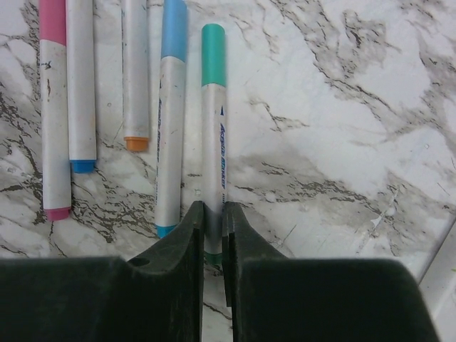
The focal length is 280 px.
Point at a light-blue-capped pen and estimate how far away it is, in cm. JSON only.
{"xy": [171, 129], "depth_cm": 14.1}
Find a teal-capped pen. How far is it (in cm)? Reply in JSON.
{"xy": [213, 135], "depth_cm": 14.1}
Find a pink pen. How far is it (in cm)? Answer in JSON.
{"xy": [53, 107], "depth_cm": 14.3}
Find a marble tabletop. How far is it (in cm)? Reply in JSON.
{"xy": [343, 107], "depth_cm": 15.1}
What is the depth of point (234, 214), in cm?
12.1
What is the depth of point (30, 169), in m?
0.154
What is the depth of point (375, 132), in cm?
15.1
